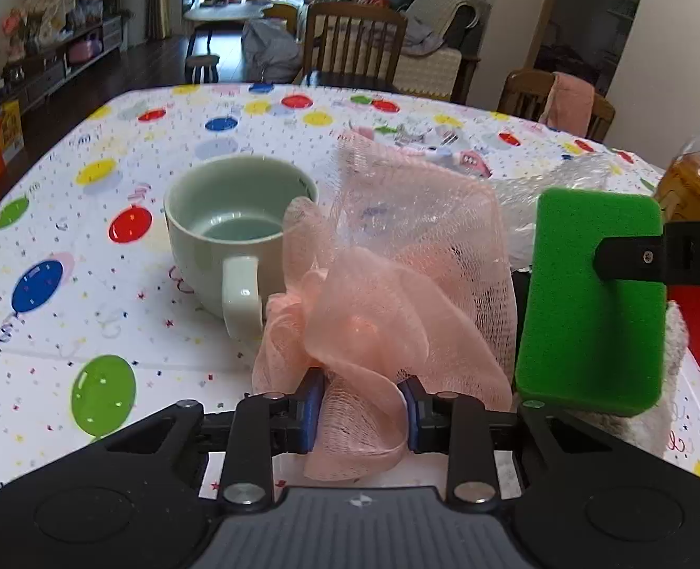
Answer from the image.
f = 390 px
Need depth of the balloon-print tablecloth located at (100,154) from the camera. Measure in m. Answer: 0.352 meters.
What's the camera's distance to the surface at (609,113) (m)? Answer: 0.963 meters.
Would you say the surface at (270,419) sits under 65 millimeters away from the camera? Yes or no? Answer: No.
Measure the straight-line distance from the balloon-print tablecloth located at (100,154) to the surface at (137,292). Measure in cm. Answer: 22.9 centimeters.
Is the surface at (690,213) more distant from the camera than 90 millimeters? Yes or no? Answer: Yes.
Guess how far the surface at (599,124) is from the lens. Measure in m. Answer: 1.004 meters.
